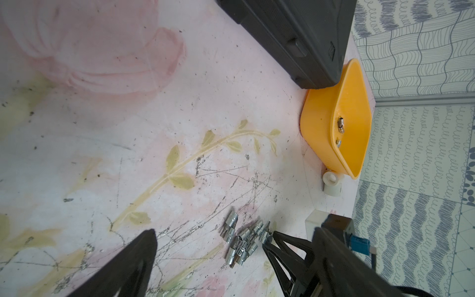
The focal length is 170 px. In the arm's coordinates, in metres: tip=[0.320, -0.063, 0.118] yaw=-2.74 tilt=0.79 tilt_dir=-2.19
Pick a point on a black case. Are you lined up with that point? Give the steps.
Black case: pixel (300, 30)
Going straight down, the gripper lands at: (170, 190)
Offset right in the picture ≈ 0.124 m
Offset up in the picture ≈ 0.159 m
Picture right, in the arm's axes = (cos(yaw), sin(yaw)) = (cos(-2.74), sin(-2.74)) = (-0.920, -0.391)
Picture up, in the arm's axes = (-sin(yaw), cos(yaw)) = (0.391, -0.920)
Move = offset right · picture right + offset up · picture up = 0.124 · (-0.920, -0.391) + 0.159 · (0.391, -0.920) = (-0.052, -0.195) m
New position = tip + move = (0.320, -0.063) + (-0.052, -0.195) = (0.268, -0.258) m
Distance to move = √((-0.052)² + (-0.195)²) = 0.202 m
Lined up (within 0.02 m)? 0.202 ≥ 0.02, so no
